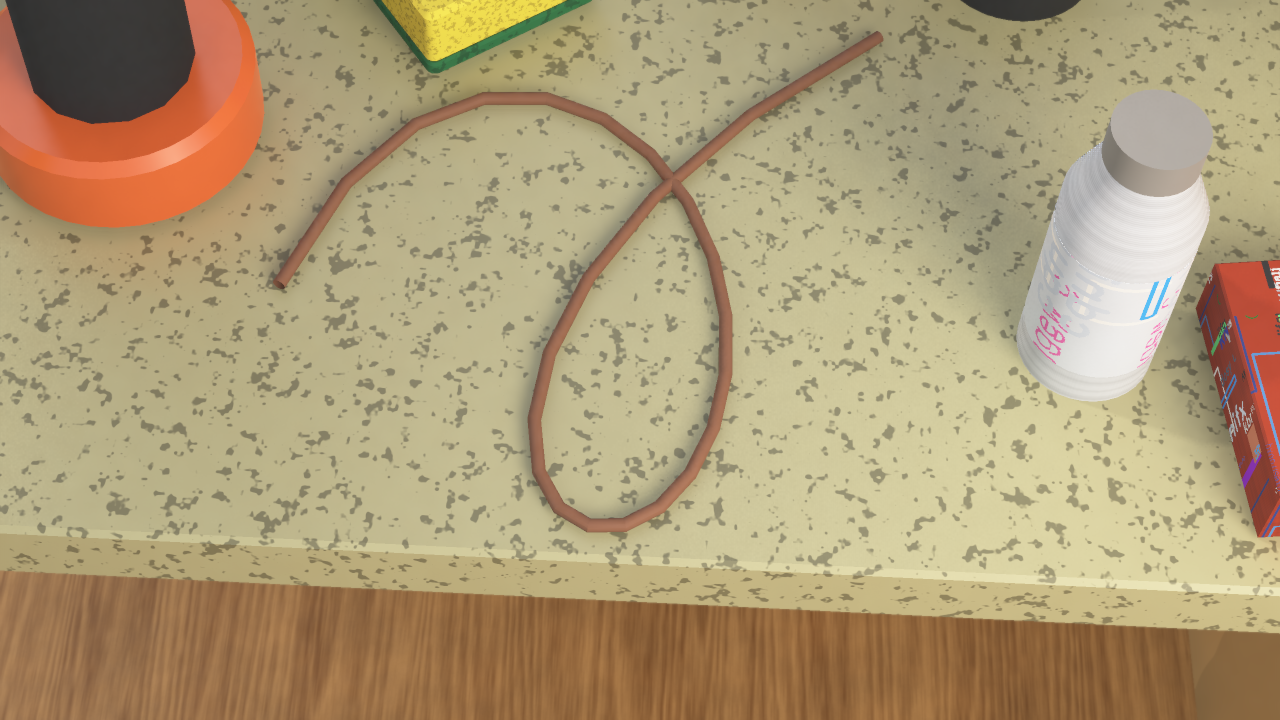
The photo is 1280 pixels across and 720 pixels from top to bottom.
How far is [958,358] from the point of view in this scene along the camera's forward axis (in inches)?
29.38

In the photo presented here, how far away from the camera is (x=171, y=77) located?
74.5cm

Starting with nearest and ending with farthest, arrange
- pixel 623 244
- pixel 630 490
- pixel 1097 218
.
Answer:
pixel 1097 218
pixel 630 490
pixel 623 244

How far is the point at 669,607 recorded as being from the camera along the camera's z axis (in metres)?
1.508

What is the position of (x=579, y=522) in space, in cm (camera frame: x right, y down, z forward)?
(-1.9, 5.1, 70.4)

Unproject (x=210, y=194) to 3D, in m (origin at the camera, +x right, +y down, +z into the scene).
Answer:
(-0.147, -0.057, 0.766)

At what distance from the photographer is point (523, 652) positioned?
1.487 meters

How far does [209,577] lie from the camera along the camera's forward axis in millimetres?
722

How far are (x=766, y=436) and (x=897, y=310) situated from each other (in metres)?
0.068

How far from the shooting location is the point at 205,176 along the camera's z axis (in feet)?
2.484

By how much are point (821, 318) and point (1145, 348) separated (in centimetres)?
10.8

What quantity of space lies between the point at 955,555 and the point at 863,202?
14.0 cm

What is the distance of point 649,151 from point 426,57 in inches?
3.48

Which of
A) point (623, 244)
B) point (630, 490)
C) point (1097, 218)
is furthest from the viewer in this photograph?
point (623, 244)

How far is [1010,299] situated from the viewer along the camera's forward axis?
760 millimetres

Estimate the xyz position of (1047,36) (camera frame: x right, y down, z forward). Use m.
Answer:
(0.150, -0.119, 0.824)

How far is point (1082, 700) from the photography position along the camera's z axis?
1.480 m

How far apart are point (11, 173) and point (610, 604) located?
2.659 ft

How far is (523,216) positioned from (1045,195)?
0.183 metres

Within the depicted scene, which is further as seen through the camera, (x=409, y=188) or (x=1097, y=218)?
(x=409, y=188)

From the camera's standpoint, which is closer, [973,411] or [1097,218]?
[1097,218]

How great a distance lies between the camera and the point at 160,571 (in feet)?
2.363
